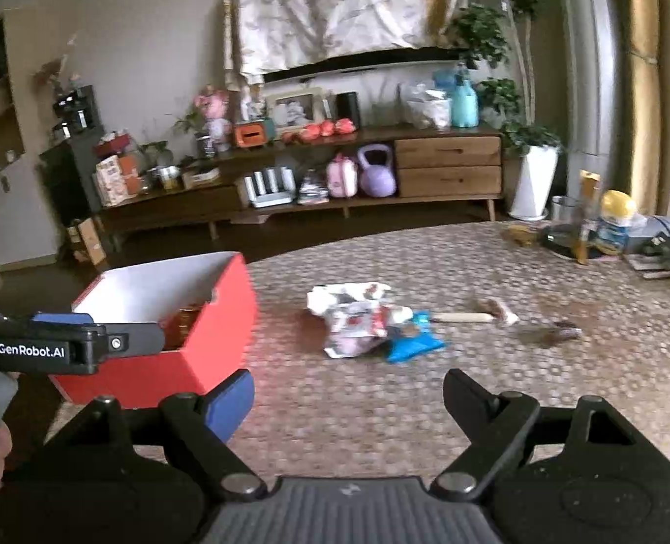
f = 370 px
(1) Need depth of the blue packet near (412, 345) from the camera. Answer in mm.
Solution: 407
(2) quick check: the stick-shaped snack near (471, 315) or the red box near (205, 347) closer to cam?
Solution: red box
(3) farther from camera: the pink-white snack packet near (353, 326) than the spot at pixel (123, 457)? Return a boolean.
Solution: True
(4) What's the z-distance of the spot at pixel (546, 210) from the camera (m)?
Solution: 1.736
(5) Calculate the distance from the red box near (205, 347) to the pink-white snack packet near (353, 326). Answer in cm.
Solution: 18.0
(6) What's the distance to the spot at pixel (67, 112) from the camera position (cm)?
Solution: 200.8
